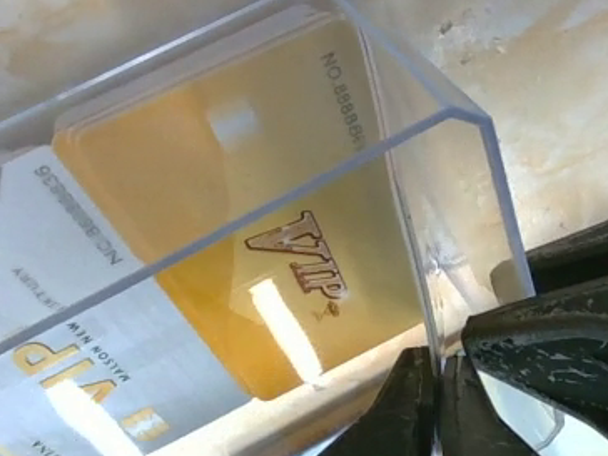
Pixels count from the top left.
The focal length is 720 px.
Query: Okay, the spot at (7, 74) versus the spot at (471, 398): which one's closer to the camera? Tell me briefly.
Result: It looks like the spot at (471, 398) is nearer.
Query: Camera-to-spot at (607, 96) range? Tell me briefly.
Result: 0.182 meters.
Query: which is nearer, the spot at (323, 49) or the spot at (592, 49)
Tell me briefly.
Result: The spot at (323, 49) is closest.
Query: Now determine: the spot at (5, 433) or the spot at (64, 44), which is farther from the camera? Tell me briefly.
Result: Farther: the spot at (5, 433)
